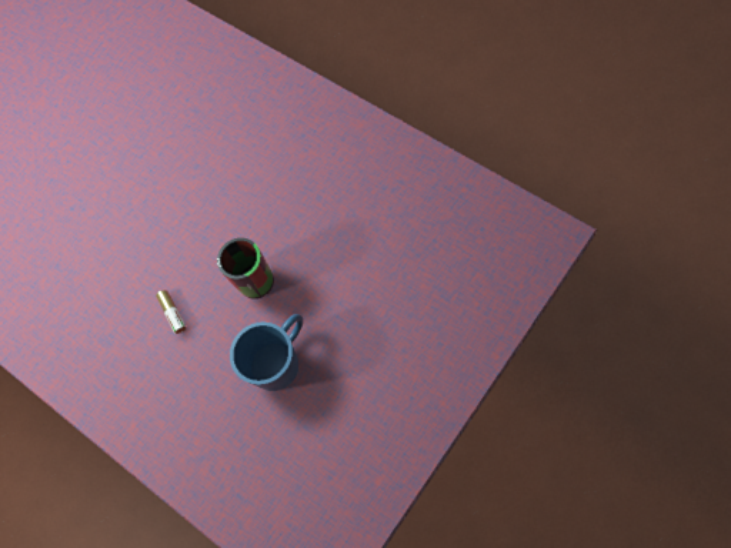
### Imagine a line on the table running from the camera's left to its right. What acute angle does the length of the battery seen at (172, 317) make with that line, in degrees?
59 degrees.

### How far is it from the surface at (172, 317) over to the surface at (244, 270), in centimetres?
12.2 cm.

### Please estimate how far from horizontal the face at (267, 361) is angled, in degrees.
0 degrees.

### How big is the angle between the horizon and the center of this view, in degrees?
68 degrees.

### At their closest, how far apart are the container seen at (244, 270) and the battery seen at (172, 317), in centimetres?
8.9 cm.

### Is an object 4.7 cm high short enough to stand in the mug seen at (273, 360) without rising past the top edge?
Yes.

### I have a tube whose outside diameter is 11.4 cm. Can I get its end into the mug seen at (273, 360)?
No.

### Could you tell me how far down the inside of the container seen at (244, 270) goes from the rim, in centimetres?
8.9 cm.

